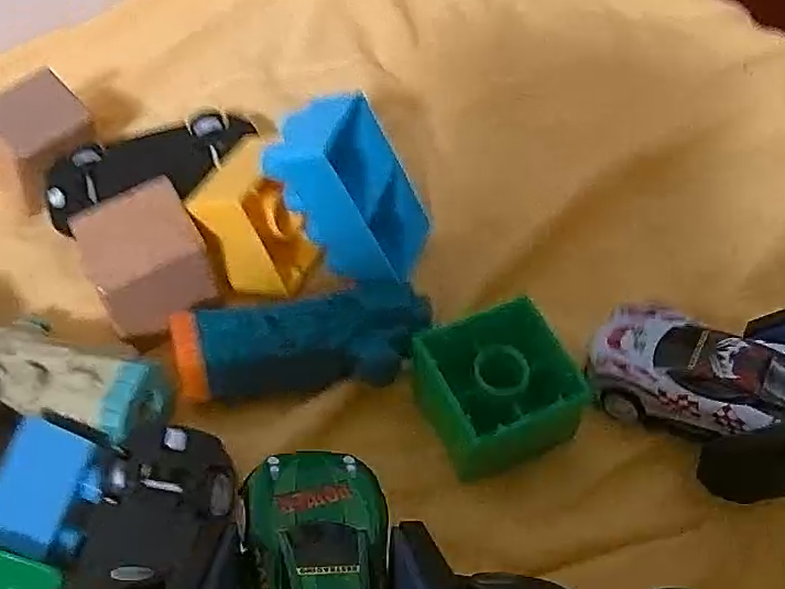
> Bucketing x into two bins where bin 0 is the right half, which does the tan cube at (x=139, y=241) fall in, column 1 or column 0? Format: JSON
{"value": "column 1"}
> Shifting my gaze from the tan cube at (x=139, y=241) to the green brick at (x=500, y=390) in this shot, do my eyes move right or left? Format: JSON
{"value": "right"}
